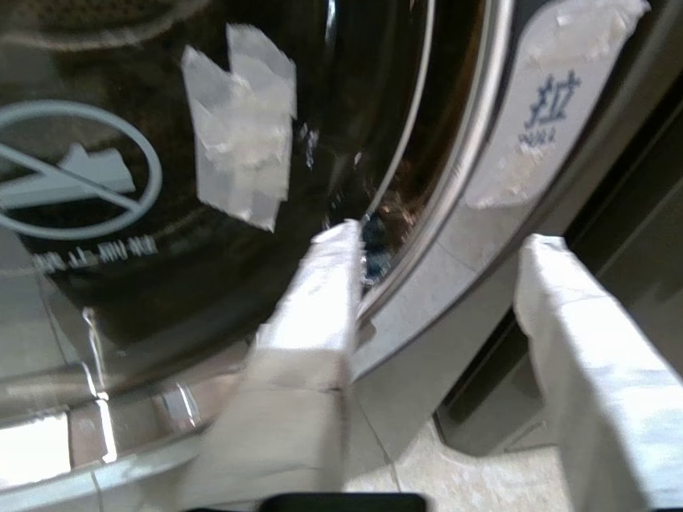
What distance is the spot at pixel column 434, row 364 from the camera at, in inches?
15 inches.

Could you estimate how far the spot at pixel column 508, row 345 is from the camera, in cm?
Looks like 46 centimeters.

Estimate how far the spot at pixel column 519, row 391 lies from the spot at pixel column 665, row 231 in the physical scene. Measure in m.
Best guess: 0.25 meters.

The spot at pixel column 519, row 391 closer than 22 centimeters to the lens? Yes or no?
No.

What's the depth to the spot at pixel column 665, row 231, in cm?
Around 31 centimeters.

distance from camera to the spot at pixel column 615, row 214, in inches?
The camera is 12 inches from the spot at pixel column 615, row 214.

